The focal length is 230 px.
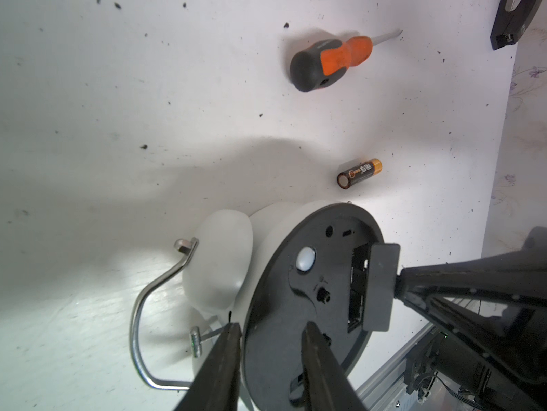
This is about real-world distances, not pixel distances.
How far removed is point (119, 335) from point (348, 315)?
130 mm

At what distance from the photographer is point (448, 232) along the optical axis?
39.3 centimetres

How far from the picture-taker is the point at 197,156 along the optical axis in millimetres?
128

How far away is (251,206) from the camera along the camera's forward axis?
154 mm

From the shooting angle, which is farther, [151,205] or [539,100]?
[539,100]

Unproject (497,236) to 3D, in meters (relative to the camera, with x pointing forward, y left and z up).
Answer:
(0.587, -0.569, -0.074)

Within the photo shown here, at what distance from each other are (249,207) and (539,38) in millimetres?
767

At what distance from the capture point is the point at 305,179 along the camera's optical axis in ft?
0.589

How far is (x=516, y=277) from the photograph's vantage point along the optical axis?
0.121 m

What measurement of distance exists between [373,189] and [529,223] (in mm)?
583

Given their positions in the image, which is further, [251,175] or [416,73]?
[416,73]

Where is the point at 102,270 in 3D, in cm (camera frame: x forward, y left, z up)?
(11.1, 8.3, -3.0)

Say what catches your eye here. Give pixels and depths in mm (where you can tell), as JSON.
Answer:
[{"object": "battery cover", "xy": [379, 285], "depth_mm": 141}, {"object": "bell", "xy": [222, 263]}]

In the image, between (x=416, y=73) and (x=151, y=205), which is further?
(x=416, y=73)

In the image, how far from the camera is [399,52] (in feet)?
0.749

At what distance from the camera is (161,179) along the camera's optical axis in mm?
120

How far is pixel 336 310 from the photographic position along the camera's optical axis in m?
0.137

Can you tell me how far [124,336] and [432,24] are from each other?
391 millimetres
